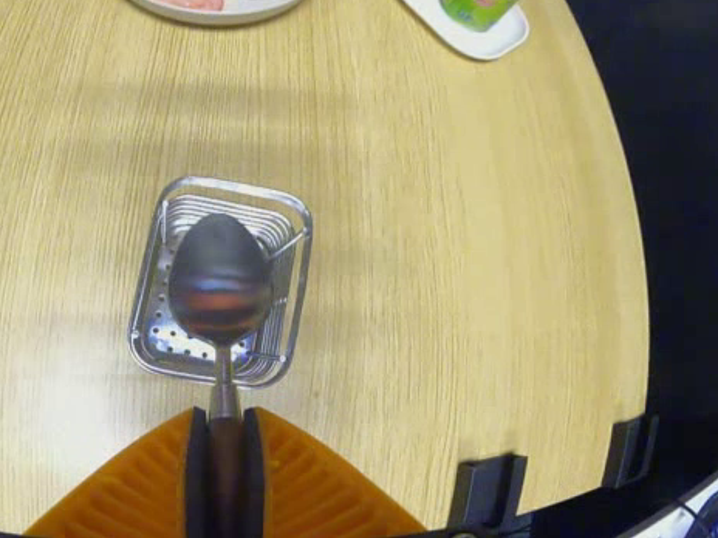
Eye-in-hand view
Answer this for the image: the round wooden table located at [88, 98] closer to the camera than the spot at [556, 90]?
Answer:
Yes.
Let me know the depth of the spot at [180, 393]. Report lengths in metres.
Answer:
0.29
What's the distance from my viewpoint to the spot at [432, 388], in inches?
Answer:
14
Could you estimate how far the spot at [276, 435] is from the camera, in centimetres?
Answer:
13
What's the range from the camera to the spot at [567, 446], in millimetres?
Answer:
380
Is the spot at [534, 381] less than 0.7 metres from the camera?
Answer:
Yes.
